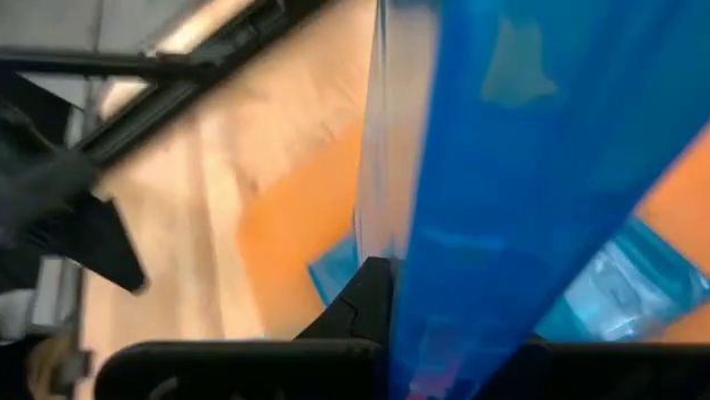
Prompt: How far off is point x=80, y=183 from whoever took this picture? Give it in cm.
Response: About 20 cm.

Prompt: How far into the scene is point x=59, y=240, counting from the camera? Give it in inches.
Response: About 10 in.

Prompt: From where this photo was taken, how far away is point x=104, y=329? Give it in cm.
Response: About 35 cm.

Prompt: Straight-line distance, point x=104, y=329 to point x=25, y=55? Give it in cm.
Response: About 26 cm.

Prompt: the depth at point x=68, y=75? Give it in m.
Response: About 0.35 m.

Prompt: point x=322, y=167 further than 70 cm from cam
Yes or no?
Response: No.

